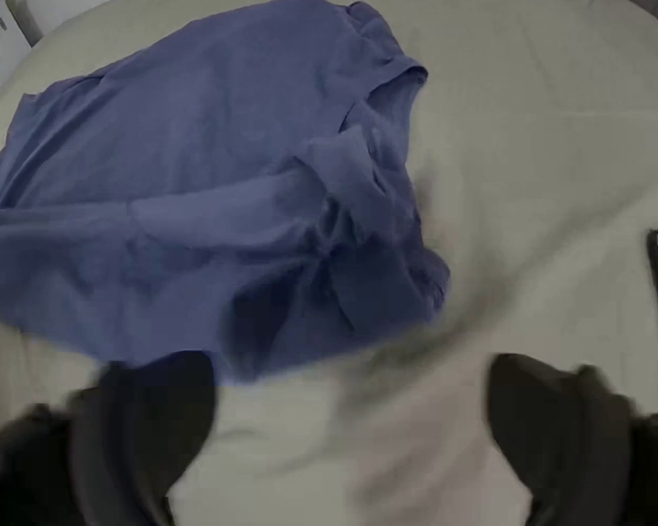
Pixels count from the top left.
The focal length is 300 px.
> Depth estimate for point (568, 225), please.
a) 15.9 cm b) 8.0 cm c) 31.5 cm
a
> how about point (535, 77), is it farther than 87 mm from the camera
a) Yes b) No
a
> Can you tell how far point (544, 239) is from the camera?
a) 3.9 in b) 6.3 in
b
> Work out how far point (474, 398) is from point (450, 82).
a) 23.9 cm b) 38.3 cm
a
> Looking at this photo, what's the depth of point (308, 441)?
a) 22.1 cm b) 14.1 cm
b
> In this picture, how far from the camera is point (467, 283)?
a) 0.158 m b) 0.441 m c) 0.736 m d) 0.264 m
a
